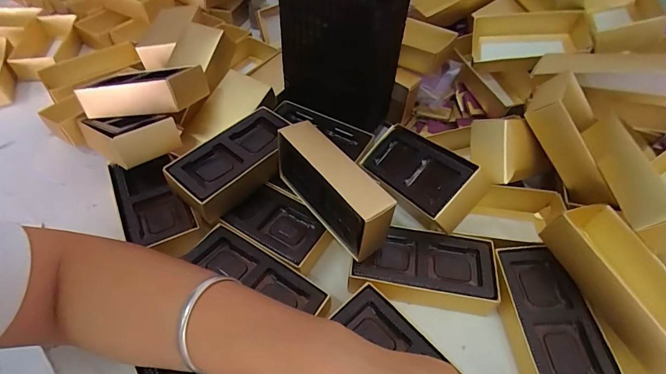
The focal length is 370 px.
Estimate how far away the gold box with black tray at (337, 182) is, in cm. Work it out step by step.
Edge pixels: (279, 129), (384, 239)
Actual span ≈ 12.7 cm
Span in pixels = √((384 − 279)² + (239 − 129)²) = 152 px
Distance = focal length × actual span / span in pixels = 370 × 12.7 / 152 = 30.9 cm
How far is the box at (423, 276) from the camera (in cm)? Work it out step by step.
Edge pixels: (352, 260), (498, 284)
Actual span ≈ 12.4 cm
Span in pixels = √((498 − 352)² + (284 − 260)²) = 148 px
Distance = focal length × actual span / span in pixels = 370 × 12.4 / 148 = 31.0 cm
